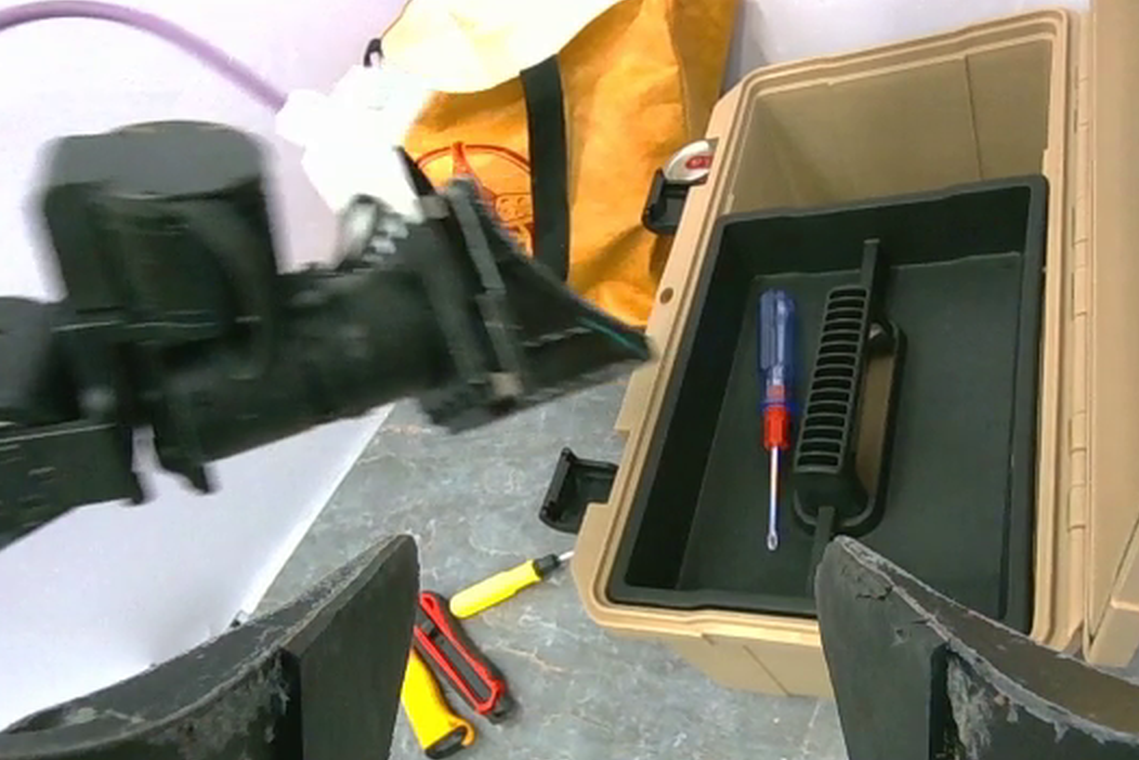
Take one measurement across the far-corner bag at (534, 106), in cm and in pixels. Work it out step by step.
True size ≈ 24.9 cm
Endpoints: (384, 58), (674, 152)
Size in the image = √((674 − 384)² + (152 − 58)²) = 305 px
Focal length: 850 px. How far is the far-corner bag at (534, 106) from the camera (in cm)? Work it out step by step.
Distance = focal length × true size / size in the image = 850 × 24.9 / 305 = 69.4 cm
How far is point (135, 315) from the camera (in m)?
0.277
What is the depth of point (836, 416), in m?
0.447
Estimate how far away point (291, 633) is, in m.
0.100
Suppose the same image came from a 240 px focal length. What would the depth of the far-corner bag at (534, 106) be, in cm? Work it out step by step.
Distance = focal length × true size / size in the image = 240 × 24.9 / 305 = 19.6 cm
